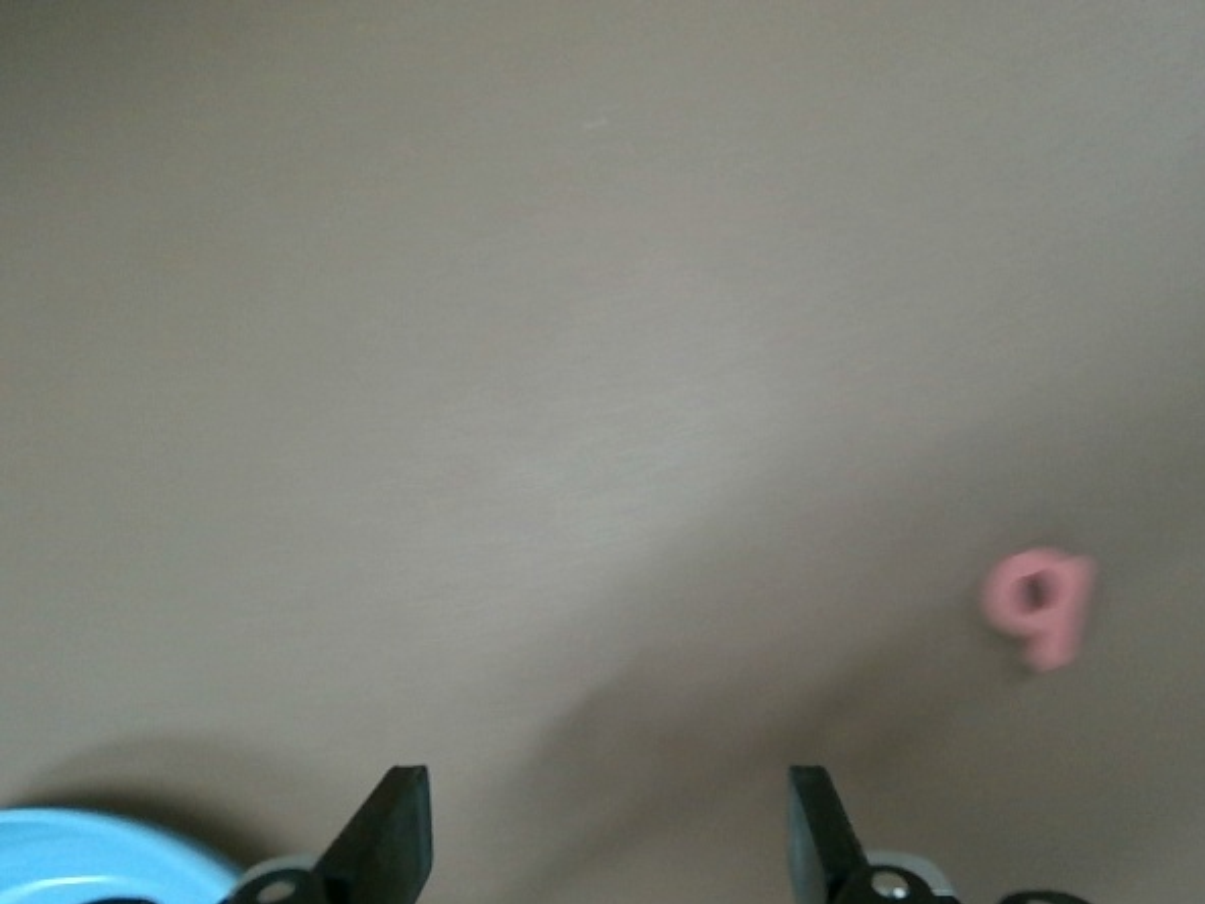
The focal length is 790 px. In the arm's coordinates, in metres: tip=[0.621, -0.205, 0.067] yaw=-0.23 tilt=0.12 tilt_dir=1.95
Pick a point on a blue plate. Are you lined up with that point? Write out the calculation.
Blue plate: pixel (66, 860)
Where the gripper would land: (642, 703)
Offset right in the image ~ -0.176 m
Offset up in the image ~ -0.044 m
Image right, in the arm's axes = (cos(yaw), sin(yaw)) = (cos(-0.23), sin(-0.23)) = (0.974, -0.228)
Image up, in the arm's axes = (-sin(yaw), cos(yaw)) = (0.228, 0.974)
Move = offset right * image right + offset up * image up = -0.176 * (0.974, -0.228) + (-0.044) * (0.228, 0.974) = (-0.181, -0.003) m
New position = tip + move = (0.621, -0.205) + (-0.181, -0.003) = (0.440, -0.208) m
Distance to move = sqrt((-0.181)**2 + (-0.003)**2) = 0.181 m
Lined up (within 0.02 m)? 0.181 >= 0.02, so no
